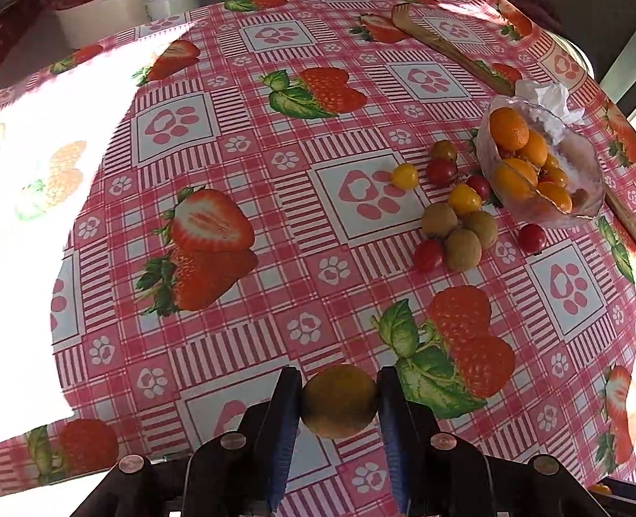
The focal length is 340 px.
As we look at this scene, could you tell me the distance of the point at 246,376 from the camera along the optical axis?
0.177 m

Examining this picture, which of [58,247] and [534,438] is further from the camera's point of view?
[58,247]

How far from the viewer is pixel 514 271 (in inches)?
8.63

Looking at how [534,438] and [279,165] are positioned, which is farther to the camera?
[279,165]

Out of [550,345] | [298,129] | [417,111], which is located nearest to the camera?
[550,345]

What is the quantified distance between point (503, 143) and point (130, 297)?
28.7 cm

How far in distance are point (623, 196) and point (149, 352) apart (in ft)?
1.589

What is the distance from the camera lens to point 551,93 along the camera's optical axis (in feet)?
0.884

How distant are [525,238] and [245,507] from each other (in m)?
0.243

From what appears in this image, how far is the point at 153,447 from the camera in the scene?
155 mm

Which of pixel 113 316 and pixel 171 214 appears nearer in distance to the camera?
pixel 113 316

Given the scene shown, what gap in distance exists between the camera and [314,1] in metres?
0.375

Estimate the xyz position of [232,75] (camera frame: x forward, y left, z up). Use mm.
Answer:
(287, 83, 176)

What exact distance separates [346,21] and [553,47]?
288 mm

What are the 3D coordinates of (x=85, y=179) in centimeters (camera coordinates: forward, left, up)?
(22.8, 19.1, 6.9)

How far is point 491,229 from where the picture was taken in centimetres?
20.6

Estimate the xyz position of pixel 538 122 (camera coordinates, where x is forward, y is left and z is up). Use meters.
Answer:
(0.252, -0.201, 0.132)

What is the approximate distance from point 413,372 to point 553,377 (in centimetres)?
11.0

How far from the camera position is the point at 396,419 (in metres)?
0.084

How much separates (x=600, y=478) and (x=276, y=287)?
288mm

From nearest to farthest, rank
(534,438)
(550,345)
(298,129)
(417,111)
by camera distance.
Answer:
(534,438) → (550,345) → (298,129) → (417,111)

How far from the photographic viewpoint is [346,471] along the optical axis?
15.9 cm

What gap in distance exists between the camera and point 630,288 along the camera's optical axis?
8.85 inches
